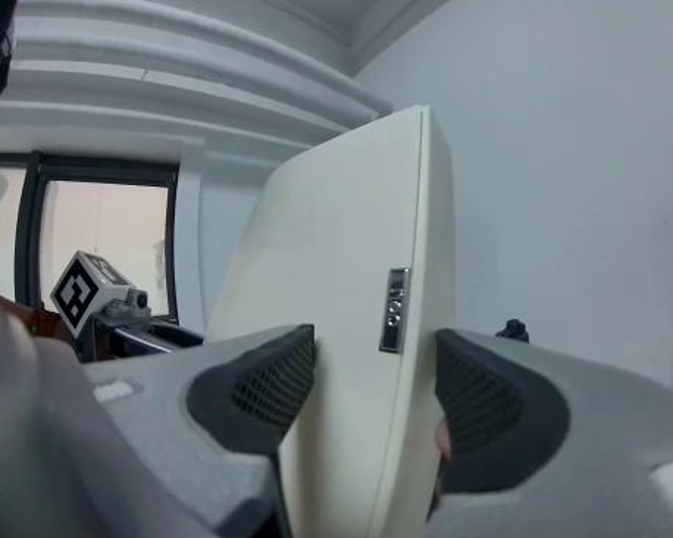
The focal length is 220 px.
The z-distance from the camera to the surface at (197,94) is 87.1 cm.
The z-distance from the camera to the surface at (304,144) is 142.1 cm.
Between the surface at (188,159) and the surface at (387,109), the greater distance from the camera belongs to the surface at (387,109).
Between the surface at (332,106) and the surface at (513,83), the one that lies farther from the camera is the surface at (332,106).
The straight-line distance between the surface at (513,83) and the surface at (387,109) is 78.7 cm.
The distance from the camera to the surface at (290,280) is 13.9 cm.
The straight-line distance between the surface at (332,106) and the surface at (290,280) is 140.7 cm.
